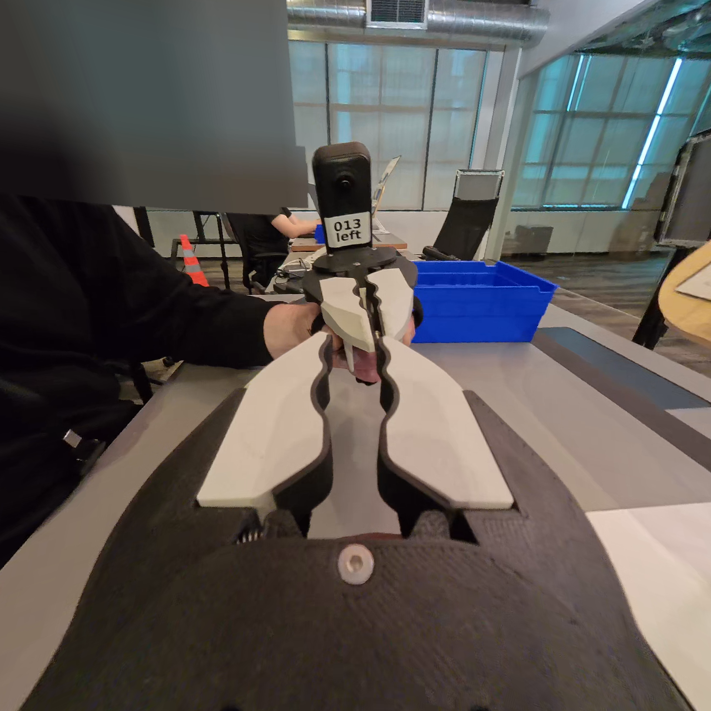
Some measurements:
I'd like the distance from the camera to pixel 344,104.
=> Approximately 4284 mm
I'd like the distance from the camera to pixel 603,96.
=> Approximately 4298 mm
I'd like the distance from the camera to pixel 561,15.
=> Approximately 3278 mm
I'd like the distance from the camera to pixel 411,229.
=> Approximately 4971 mm
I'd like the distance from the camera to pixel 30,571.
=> Approximately 199 mm
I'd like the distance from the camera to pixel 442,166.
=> Approximately 4738 mm
